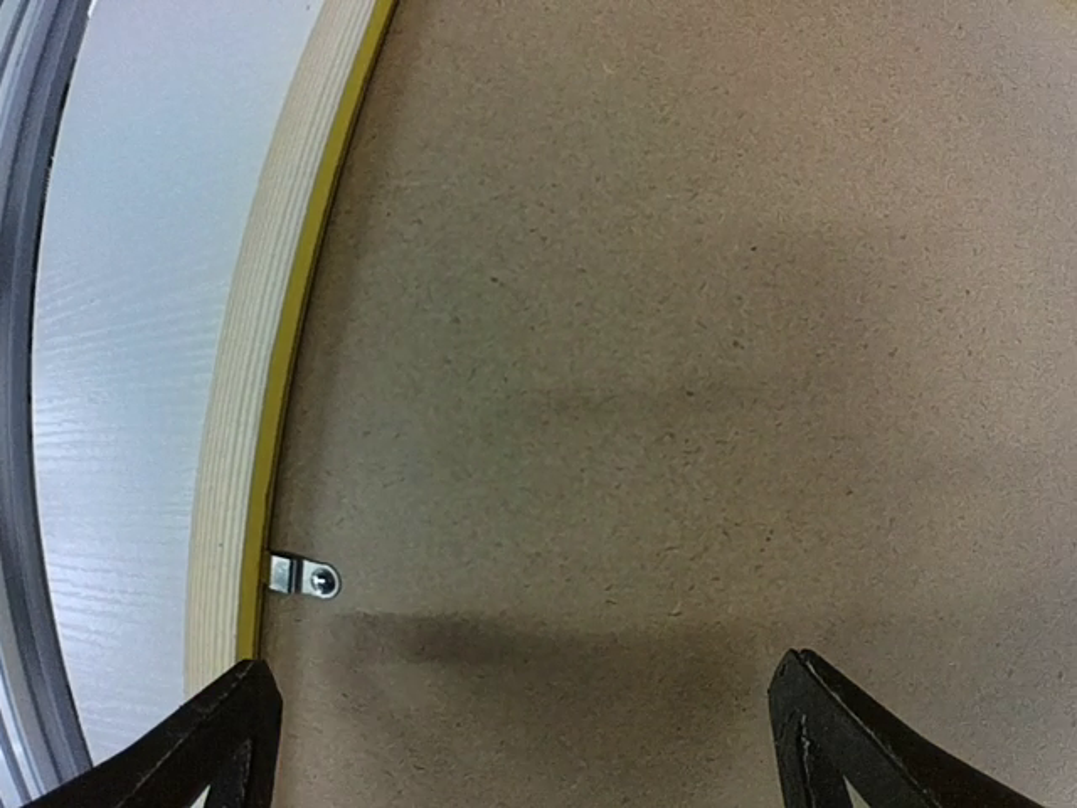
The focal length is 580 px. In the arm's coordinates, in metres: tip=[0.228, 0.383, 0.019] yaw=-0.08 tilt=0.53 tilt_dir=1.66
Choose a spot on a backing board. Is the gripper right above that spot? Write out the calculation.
Backing board: at (707, 303)
Going straight down, the gripper lands at: (533, 657)
Error right in the image ≈ 0.038 m
Error up in the image ≈ 0.073 m
Image right, in the arm's axes = (cos(yaw), sin(yaw)) = (cos(-0.08), sin(-0.08)) = (0.997, -0.080)
Image up, in the arm's axes = (-sin(yaw), cos(yaw)) = (0.080, 0.997)
Move = error right · image right + error up · image up = 0.038 · (0.997, -0.080) + 0.073 · (0.080, 0.997) = (0.044, 0.070) m
Goal = tip + move = (0.228, 0.383) + (0.044, 0.070) = (0.272, 0.453) m
Length of the move = √(0.044² + 0.070²) = 0.083 m
Lined up (within 0.02 m)? 0.083 ≥ 0.02, so no
